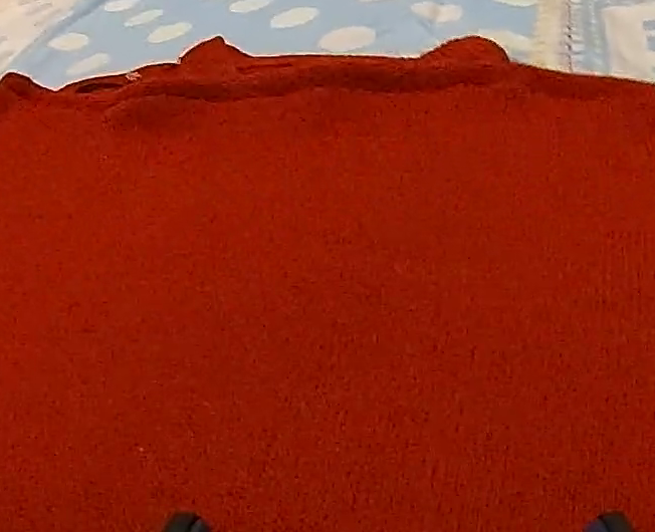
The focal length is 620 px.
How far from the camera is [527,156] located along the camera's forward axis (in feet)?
0.688

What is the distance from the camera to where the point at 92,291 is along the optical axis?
0.635 feet

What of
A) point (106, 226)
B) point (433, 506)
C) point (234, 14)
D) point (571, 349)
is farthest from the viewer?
point (234, 14)

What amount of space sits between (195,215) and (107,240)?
0.110 feet

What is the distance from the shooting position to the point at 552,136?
0.713 ft

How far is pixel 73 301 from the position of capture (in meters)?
0.192

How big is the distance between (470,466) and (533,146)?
0.433 ft

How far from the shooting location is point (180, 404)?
6.06 inches

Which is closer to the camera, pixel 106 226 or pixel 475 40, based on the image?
pixel 106 226

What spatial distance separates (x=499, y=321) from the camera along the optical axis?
15.5 cm

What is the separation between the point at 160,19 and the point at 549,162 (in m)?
0.330

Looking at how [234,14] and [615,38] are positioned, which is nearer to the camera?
[615,38]

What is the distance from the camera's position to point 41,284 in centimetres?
20.2

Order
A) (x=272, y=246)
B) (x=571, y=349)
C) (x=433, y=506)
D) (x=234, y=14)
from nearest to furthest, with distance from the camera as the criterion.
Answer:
1. (x=433, y=506)
2. (x=571, y=349)
3. (x=272, y=246)
4. (x=234, y=14)

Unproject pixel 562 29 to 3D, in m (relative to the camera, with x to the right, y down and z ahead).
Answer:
(0.133, -0.145, 0.329)

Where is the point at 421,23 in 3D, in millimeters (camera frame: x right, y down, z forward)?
(51, -144, 340)

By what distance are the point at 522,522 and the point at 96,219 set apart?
0.606 feet

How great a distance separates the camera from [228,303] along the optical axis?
0.581 feet

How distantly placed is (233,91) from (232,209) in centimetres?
9.1

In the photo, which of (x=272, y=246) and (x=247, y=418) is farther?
(x=272, y=246)

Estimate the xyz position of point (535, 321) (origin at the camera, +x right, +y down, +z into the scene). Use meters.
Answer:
(0.054, 0.014, 0.153)

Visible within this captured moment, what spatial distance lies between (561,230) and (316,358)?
8.4 centimetres

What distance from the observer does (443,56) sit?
0.906 feet
